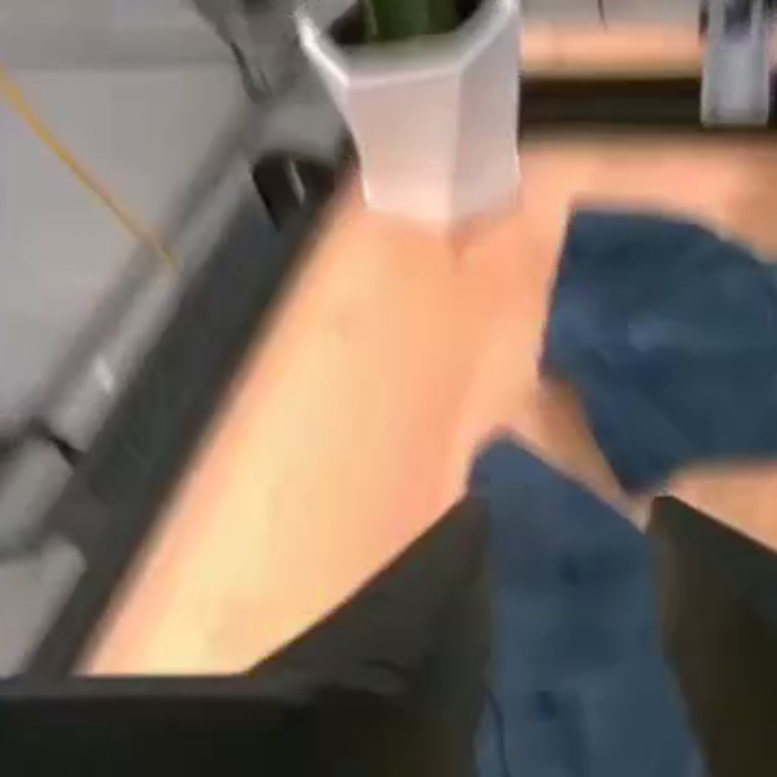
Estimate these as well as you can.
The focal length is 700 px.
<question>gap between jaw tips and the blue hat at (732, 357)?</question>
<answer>28.4 cm.</answer>
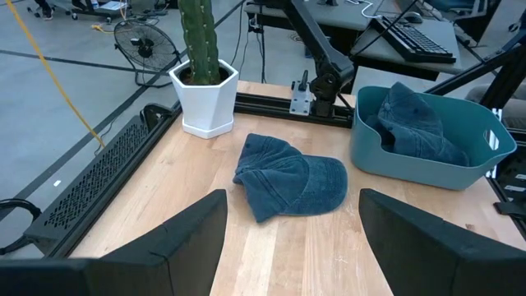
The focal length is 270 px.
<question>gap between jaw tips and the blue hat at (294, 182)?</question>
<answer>36.7 cm.</answer>
